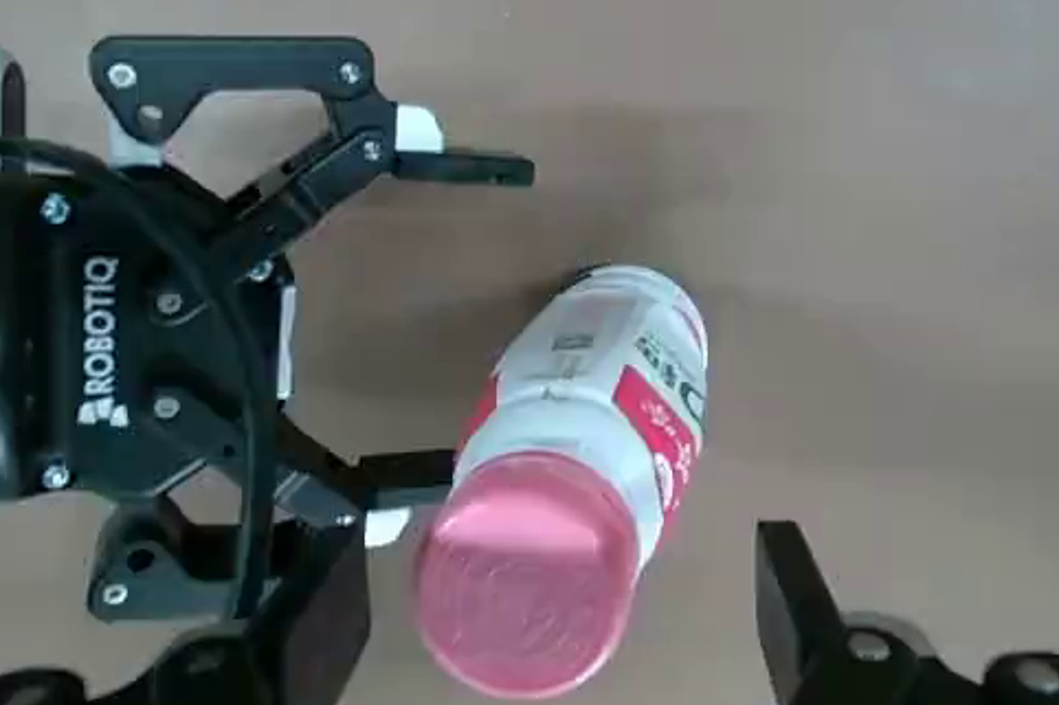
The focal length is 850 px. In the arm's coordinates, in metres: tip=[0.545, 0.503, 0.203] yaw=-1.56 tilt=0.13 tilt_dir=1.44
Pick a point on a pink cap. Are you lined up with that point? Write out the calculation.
Pink cap: at (521, 576)
Spot straight below the gripper: (567, 543)
Gap right in the image ≈ -0.006 m
Gap up in the image ≈ -0.002 m
Image right, in the arm's axes = (cos(yaw), sin(yaw)) = (cos(-1.56), sin(-1.56)) = (0.011, -1.000)
Image up, in the arm's axes = (-sin(yaw), cos(yaw)) = (1.000, 0.011)
Move = gap right · image right + gap up · image up = -0.006 · (0.011, -1.000) + (-0.002) · (1.000, 0.011) = (-0.002, 0.006) m
New position = tip + move = (0.545, 0.503) + (-0.002, 0.006) = (0.543, 0.509) m
Distance to move = √((-0.002)² + 0.006²) = 0.006 m
Lined up (within 0.02 m)? 0.006 < 0.02, so yes
